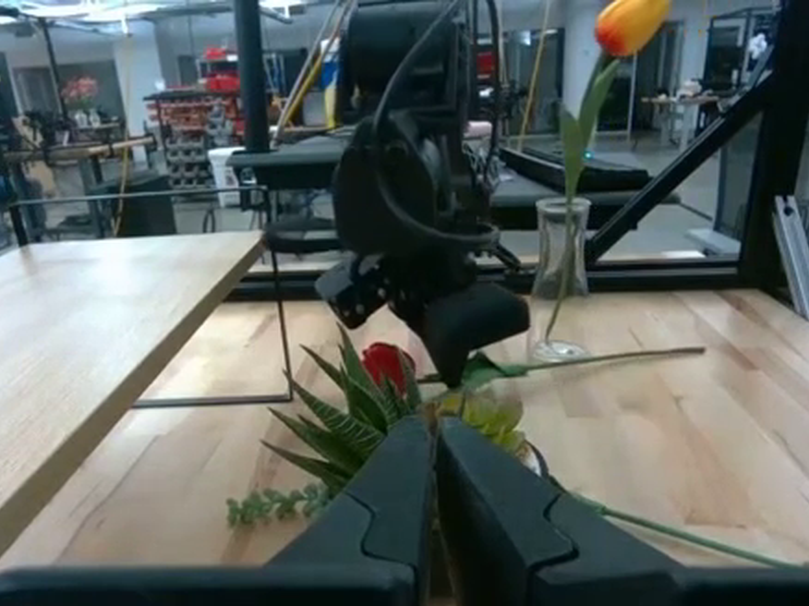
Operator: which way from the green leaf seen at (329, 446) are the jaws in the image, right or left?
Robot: Right.
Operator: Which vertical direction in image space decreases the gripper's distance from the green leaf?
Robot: Down.
